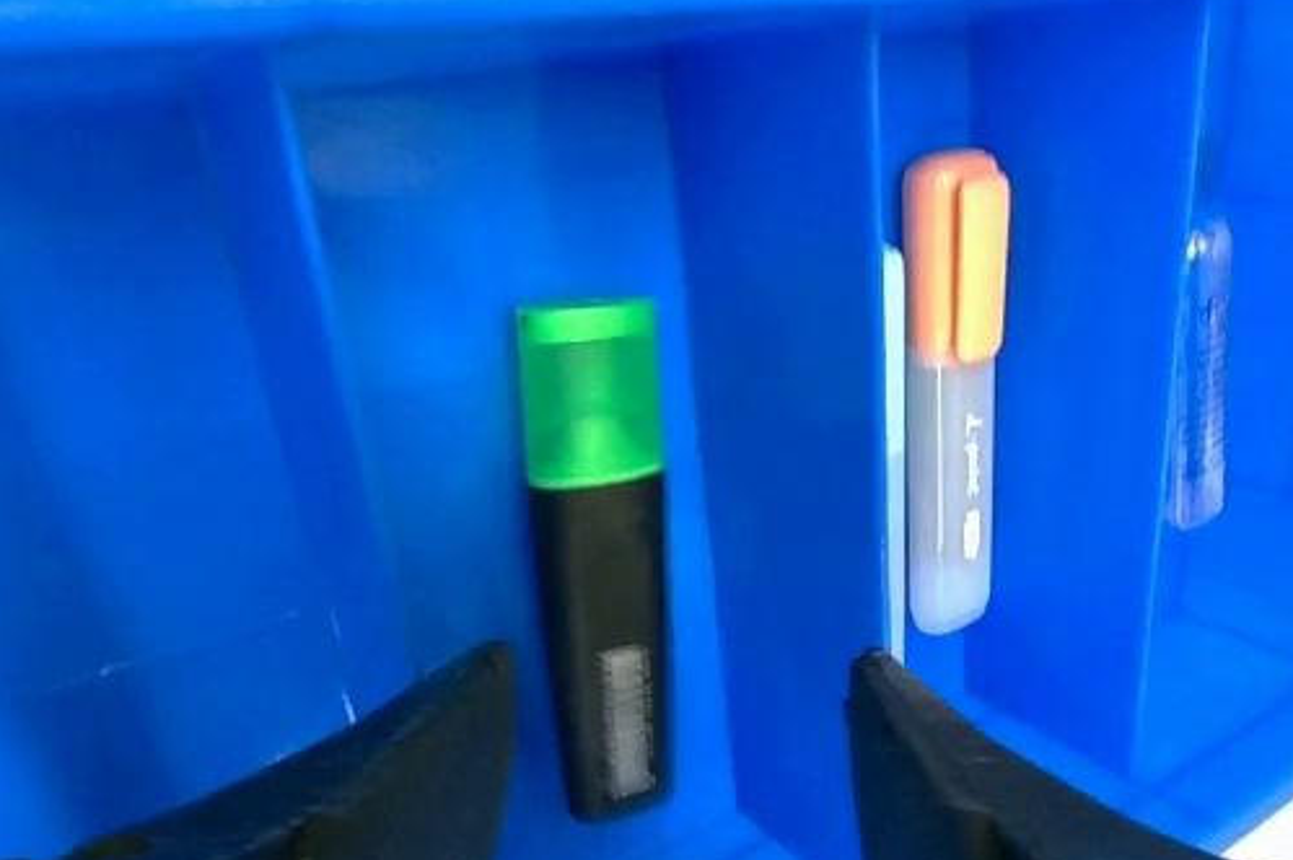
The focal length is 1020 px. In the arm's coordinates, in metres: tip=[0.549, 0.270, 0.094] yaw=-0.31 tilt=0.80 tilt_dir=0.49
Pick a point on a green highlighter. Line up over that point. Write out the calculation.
Green highlighter: at (594, 553)
Where the gripper would land: (499, 547)
Error right in the image ≈ 0.012 m
Error up in the image ≈ 0.001 m
Image right, in the arm's axes = (cos(yaw), sin(yaw)) = (cos(-0.31), sin(-0.31)) = (0.952, -0.305)
Image up, in the arm's axes = (-sin(yaw), cos(yaw)) = (0.305, 0.952)
Move = error right × image right + error up × image up = 0.012 × (0.952, -0.305) + 0.001 × (0.305, 0.952) = (0.012, -0.003) m
Target = tip + move = (0.549, 0.270) + (0.012, -0.003) = (0.561, 0.267) m
Distance to move = √(0.012² + (-0.003)²) = 0.012 m
Already lined up (within 0.02 m)? 0.012 < 0.02, so yes
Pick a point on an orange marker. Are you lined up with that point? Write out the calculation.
Orange marker: at (954, 395)
Where the gripper would land: (499, 547)
Error right in the image ≈ 0.108 m
Error up in the image ≈ 0.021 m
Image right, in the arm's axes = (cos(yaw), sin(yaw)) = (cos(-0.31), sin(-0.31)) = (0.952, -0.305)
Image up, in the arm's axes = (-sin(yaw), cos(yaw)) = (0.305, 0.952)
Move = error right × image right + error up × image up = 0.108 × (0.952, -0.305) + 0.021 × (0.305, 0.952) = (0.109, -0.013) m
Target = tip + move = (0.549, 0.270) + (0.109, -0.013) = (0.658, 0.257) m
Distance to move = √(0.109² + (-0.013)²) = 0.110 m
Lined up (within 0.02 m)? 0.110 ≥ 0.02, so no
